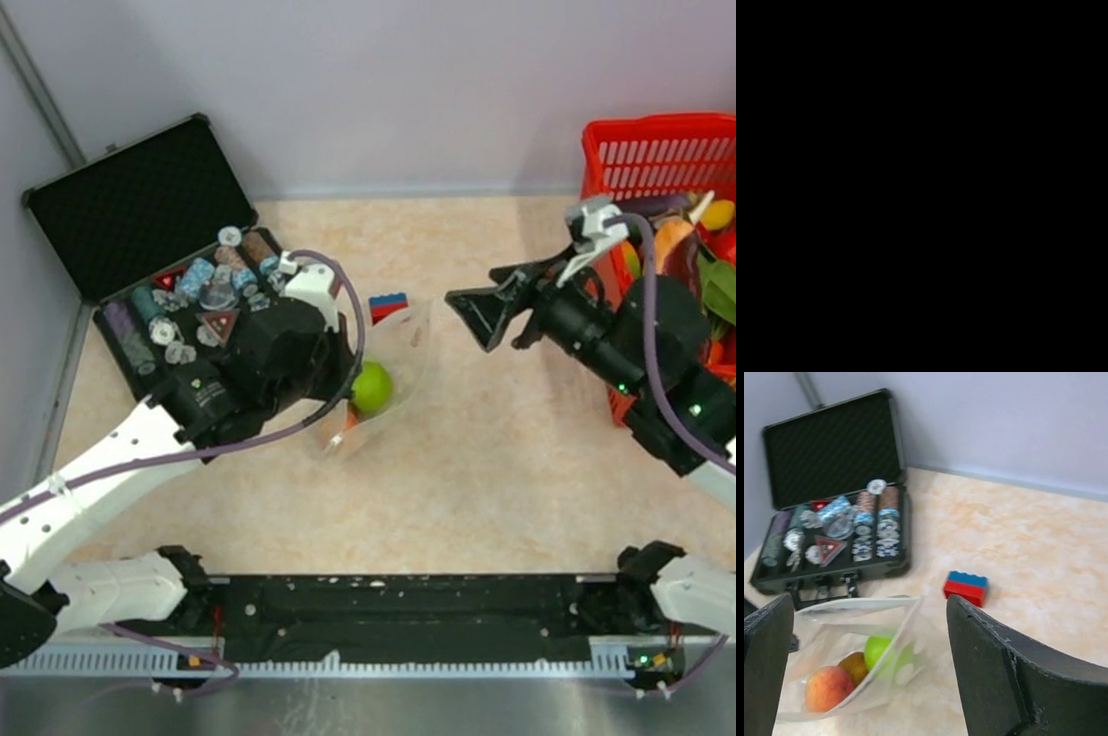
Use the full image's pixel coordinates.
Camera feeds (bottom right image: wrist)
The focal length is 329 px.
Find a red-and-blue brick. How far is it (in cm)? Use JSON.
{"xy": [965, 586], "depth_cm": 52.2}
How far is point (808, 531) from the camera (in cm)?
69.4
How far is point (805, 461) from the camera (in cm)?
77.0
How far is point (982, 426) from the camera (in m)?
0.650
